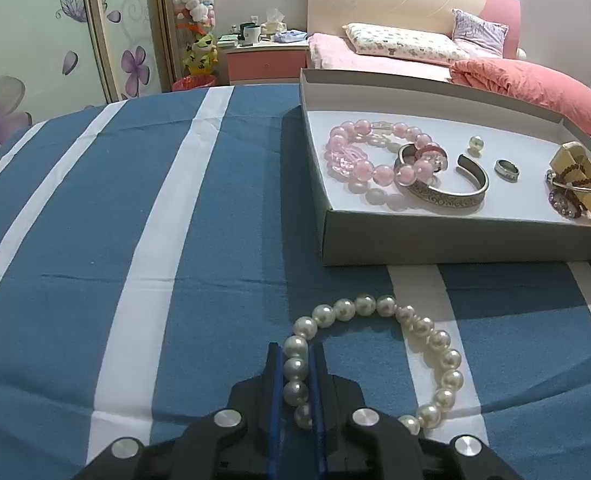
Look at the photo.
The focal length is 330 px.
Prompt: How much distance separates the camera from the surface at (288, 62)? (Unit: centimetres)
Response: approx. 167.0 cm

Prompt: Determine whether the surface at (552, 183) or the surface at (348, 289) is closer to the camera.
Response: the surface at (348, 289)

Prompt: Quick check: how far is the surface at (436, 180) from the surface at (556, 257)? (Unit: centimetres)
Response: approx. 9.7 cm

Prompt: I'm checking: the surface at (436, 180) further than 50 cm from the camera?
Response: no

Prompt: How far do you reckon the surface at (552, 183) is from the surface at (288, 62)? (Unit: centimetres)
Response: approx. 174.7 cm

